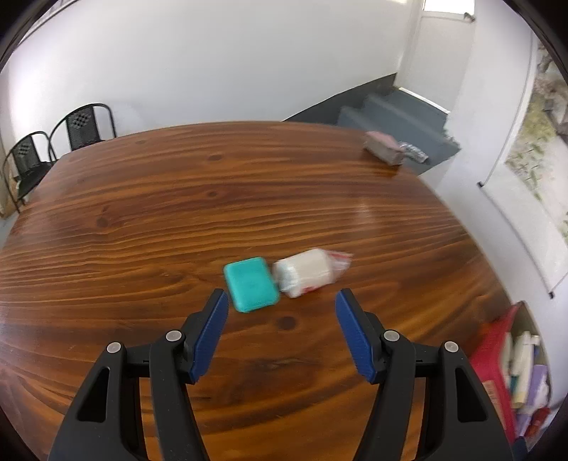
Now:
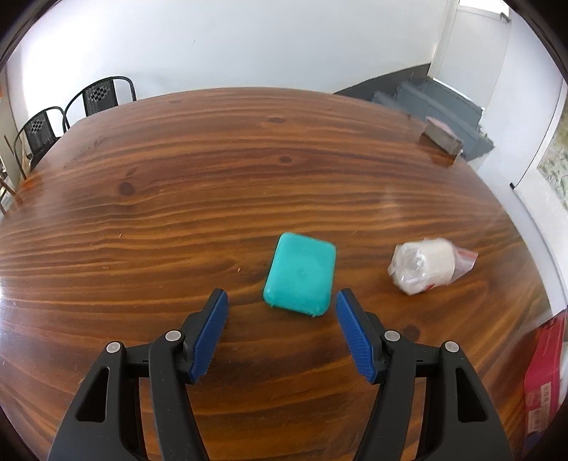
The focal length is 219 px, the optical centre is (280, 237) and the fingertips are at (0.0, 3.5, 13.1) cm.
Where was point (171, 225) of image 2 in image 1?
[131, 248]
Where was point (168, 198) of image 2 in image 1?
[130, 229]
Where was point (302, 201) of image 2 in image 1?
[217, 227]
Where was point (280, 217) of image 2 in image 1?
[201, 240]
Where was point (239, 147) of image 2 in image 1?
[180, 186]
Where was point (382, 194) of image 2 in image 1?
[291, 213]
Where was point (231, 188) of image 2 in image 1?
[169, 220]
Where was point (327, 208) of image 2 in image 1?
[236, 230]
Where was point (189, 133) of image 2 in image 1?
[147, 175]
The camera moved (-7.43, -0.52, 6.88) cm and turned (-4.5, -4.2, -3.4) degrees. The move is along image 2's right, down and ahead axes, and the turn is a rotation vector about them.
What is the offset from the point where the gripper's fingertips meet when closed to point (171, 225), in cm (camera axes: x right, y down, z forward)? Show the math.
Match in image 1: (131, 248)
Lens distortion: too large to triangulate
Estimated depth: about 15.6 cm
Right of the camera: about -8.5 cm
Down from the camera: about -0.9 cm
From the fingertips = (right, down, depth) - fingertips = (-8.5, -0.9, 15.6) - (0.0, 3.5, 13.1) = (-8.5, -4.4, 2.5) cm
Between the fingers? no
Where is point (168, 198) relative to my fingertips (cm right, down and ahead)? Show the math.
Match in image 1: (130, 229)
Lens distortion: too large to triangulate
Estimated depth: about 17.3 cm
Right of the camera: about -9.8 cm
Down from the camera: about -3.4 cm
From the fingertips = (right, down, depth) - fingertips = (-9.8, -3.4, 17.3) - (0.0, 3.5, 13.1) = (-9.8, -6.9, 4.2) cm
Between the fingers? no
